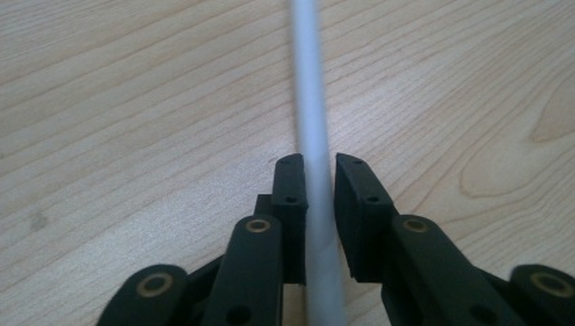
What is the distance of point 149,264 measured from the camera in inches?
4.25

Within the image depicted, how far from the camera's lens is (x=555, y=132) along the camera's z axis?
0.135m

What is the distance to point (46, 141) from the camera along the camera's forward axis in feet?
0.383

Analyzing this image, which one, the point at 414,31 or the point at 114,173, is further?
the point at 414,31

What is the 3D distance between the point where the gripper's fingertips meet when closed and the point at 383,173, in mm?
33

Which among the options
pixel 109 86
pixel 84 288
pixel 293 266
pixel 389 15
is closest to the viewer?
pixel 293 266

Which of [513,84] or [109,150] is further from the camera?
[513,84]

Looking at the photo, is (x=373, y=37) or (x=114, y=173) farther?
(x=373, y=37)

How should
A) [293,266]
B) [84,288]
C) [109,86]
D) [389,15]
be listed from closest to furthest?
[293,266]
[84,288]
[109,86]
[389,15]

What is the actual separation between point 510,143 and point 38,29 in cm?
21.7

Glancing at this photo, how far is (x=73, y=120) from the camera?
4.73 inches

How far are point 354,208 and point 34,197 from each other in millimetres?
118

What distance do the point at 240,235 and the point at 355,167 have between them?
0.135 ft

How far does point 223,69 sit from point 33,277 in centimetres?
10.6

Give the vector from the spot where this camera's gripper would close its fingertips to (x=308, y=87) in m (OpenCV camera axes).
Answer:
(-0.001, -0.040, 0.012)

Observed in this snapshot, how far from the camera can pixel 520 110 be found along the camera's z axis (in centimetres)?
13.7

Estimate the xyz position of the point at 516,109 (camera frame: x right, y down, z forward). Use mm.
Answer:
(107, -25, 137)

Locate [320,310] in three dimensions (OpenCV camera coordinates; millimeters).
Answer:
(10, 44, 87)

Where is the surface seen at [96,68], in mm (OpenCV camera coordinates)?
(-83, -41, 127)

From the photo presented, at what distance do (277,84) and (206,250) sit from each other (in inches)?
2.97

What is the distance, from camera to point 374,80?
0.136m

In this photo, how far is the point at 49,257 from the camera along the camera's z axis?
106mm

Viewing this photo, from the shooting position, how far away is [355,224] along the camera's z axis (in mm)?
77

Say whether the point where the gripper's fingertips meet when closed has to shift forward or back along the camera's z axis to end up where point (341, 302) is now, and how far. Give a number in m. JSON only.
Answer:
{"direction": "back", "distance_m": 0.024}

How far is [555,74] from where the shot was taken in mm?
143

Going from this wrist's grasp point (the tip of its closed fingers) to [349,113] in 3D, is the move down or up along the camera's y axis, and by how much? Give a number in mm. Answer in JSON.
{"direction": "up", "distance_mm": 30}

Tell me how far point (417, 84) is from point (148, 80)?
0.398ft
